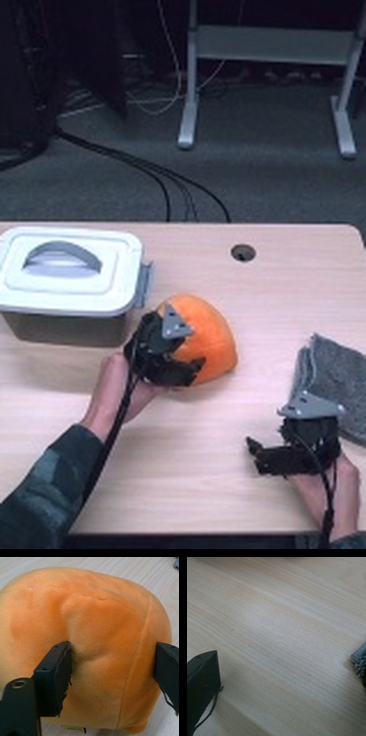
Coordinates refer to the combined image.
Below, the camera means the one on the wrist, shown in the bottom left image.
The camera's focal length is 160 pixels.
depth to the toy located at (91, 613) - 86 mm
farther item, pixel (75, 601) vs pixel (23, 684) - Pixel (75, 601)
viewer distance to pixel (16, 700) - 58 mm
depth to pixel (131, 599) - 94 mm
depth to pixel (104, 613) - 85 mm
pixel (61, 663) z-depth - 74 mm
